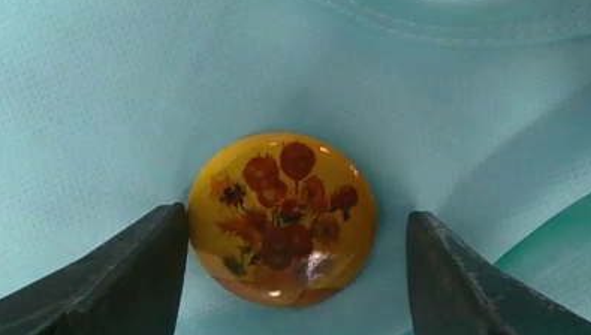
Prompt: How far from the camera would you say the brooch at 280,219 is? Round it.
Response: 15 centimetres

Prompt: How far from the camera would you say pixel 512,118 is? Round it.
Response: 14 centimetres

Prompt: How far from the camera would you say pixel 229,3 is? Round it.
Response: 14 centimetres

